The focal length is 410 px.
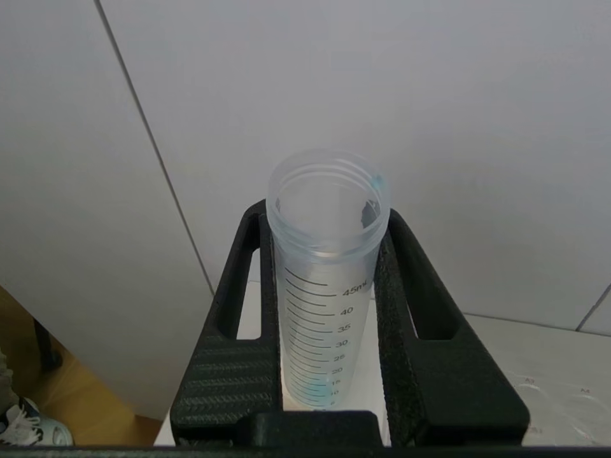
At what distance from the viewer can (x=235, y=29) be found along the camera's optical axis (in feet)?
0.879

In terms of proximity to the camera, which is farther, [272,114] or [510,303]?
[510,303]

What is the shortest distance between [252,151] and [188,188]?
9.1 cm

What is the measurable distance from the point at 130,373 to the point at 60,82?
76.0cm

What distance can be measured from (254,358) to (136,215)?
0.415 metres

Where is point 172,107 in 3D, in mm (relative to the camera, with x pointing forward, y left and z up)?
(328, 109, 99)

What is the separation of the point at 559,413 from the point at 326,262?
367mm

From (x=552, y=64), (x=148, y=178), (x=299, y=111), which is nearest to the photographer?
(x=552, y=64)

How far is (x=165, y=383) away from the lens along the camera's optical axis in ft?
2.919

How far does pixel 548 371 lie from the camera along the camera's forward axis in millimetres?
387

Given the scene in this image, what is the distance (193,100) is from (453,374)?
0.979 ft

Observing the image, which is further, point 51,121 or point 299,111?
point 51,121

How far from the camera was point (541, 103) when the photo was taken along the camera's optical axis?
0.861 ft

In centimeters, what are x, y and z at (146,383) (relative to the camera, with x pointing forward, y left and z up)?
(94.0, 37.3, -36.1)

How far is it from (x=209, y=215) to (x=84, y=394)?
113.9 centimetres

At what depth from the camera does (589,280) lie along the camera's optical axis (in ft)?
1.199

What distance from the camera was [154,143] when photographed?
14.32 inches

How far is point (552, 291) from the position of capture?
1.264 feet

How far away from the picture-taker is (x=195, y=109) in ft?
1.063

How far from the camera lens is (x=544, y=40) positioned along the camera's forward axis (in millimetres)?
236

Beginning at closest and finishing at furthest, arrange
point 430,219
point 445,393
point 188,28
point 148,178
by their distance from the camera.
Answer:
point 445,393 < point 188,28 < point 430,219 < point 148,178

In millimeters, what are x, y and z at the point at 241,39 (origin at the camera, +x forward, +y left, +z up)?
(272, 43, 127)

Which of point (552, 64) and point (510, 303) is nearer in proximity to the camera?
point (552, 64)
